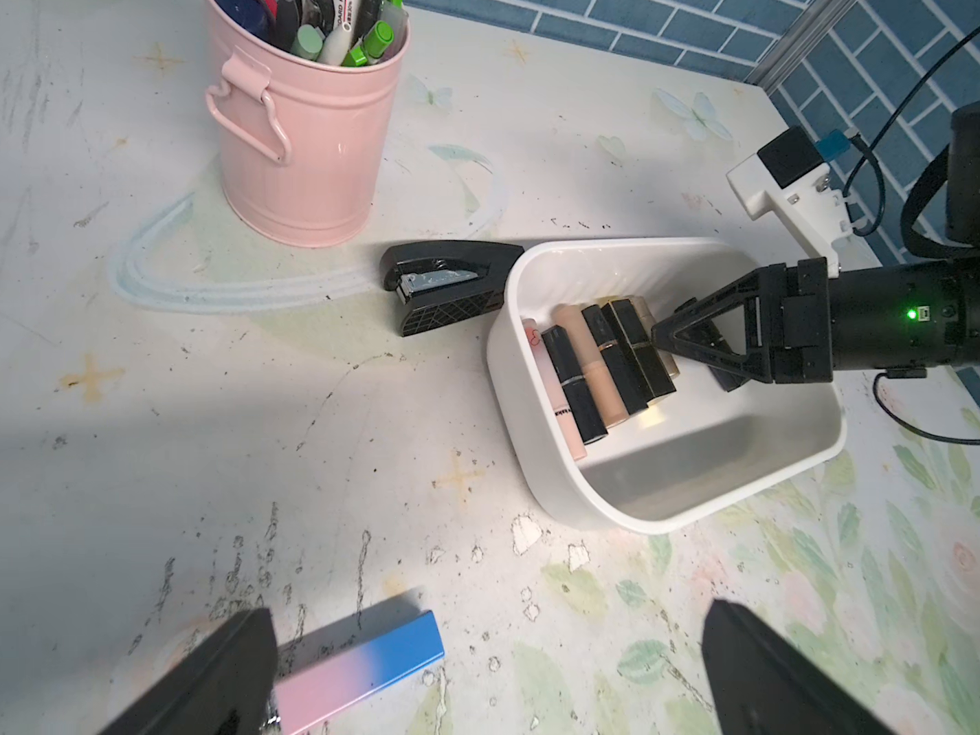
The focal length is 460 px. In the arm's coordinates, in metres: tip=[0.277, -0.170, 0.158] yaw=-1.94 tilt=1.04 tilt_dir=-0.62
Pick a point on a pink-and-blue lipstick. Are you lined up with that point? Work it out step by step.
Pink-and-blue lipstick: at (363, 660)
Going straight down, the gripper lands at: (360, 626)
Gap right in the image ≈ 0.000 m
Gap up in the image ≈ -0.012 m
Image right, in the arm's axes = (cos(yaw), sin(yaw)) = (cos(-1.94), sin(-1.94)) = (-0.361, -0.933)
Image up, in the arm's axes = (-sin(yaw), cos(yaw)) = (0.933, -0.361)
Move = gap right * image right + gap up * image up = 0.000 * (-0.361, -0.933) + (-0.012) * (0.933, -0.361) = (-0.011, 0.004) m
New position = tip + move = (0.277, -0.170) + (-0.011, 0.004) = (0.266, -0.166) m
Length of the move = sqrt((-0.011)^2 + 0.004^2) = 0.012 m
Lined up (within 0.02 m)? 0.012 < 0.02, so yes
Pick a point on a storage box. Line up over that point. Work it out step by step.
Storage box: at (662, 488)
Going straight down, the gripper lands at: (360, 626)
Gap right in the image ≈ 0.190 m
Gap up in the image ≈ 0.077 m
Image right, in the arm's axes = (cos(yaw), sin(yaw)) = (cos(-1.94), sin(-1.94)) = (-0.361, -0.933)
Image up, in the arm's axes = (-sin(yaw), cos(yaw)) = (0.933, -0.361)
Move = gap right * image right + gap up * image up = 0.190 * (-0.361, -0.933) + 0.077 * (0.933, -0.361) = (0.003, -0.205) m
New position = tip + move = (0.277, -0.170) + (0.003, -0.205) = (0.280, -0.375) m
Length of the move = sqrt(0.003^2 + (-0.205)^2) = 0.205 m
Already lined up (within 0.02 m)? 0.205 >= 0.02, so no
